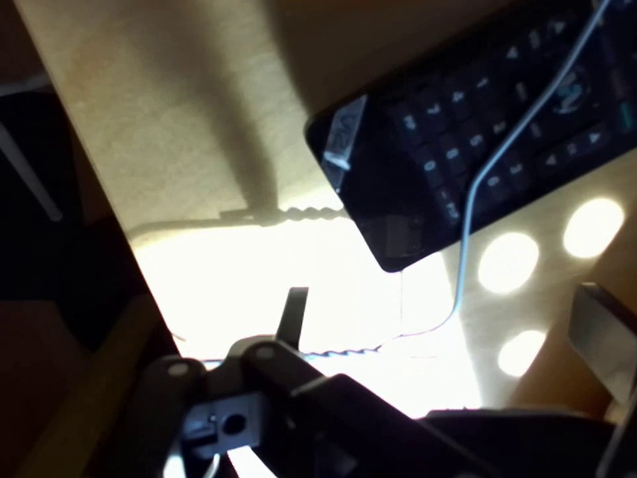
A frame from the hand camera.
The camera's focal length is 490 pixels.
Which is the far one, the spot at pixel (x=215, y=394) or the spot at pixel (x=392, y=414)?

the spot at pixel (x=215, y=394)

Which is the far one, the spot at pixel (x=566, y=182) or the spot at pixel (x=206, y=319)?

the spot at pixel (x=206, y=319)

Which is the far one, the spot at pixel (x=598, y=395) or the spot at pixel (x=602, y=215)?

the spot at pixel (x=598, y=395)

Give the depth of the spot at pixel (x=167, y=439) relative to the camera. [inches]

around 3.5 inches

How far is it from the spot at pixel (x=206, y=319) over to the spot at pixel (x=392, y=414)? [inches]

around 4.6 inches

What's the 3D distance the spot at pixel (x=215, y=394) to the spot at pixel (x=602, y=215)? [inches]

around 5.9 inches

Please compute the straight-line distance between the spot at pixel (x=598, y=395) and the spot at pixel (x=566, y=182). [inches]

around 4.7 inches

